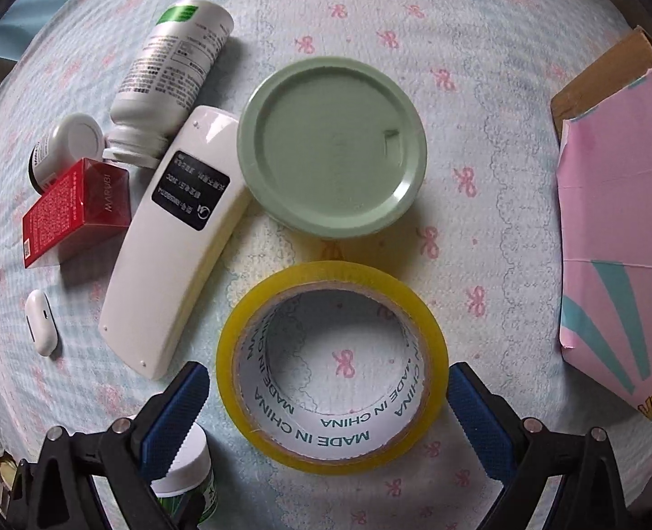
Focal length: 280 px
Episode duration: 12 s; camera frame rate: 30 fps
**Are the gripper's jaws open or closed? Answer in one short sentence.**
The gripper's jaws are open.

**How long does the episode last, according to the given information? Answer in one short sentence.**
The episode lasts 12 s.

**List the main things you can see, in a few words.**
Tape roll, lidded container, white handheld device, bottles, small boxes, patterned cloth

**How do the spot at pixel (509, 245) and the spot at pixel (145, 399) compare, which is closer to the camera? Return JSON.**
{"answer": "spot at pixel (509, 245)"}

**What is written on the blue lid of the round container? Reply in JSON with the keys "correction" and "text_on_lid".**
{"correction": "The round lid is pale green, not blue.", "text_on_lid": null}

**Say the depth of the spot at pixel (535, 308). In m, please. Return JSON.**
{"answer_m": 0.122}

